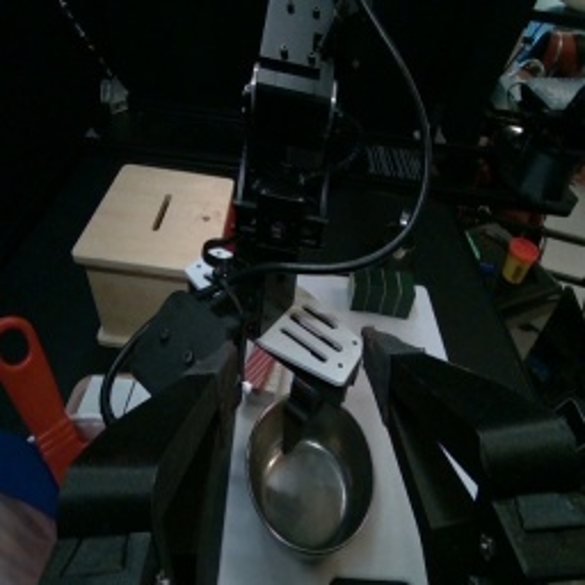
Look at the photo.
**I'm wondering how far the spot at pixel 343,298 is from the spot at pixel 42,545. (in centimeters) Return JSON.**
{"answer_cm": 36.5}

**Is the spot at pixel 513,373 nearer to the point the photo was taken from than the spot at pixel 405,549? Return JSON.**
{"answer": false}

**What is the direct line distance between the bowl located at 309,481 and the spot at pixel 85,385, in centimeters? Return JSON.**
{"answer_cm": 23.4}

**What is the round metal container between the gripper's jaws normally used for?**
It is normally used for holding food or liquids.

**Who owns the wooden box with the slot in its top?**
Can't tell from the photo.

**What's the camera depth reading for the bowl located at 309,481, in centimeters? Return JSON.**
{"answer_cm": 33.9}

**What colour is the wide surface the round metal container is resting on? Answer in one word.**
White

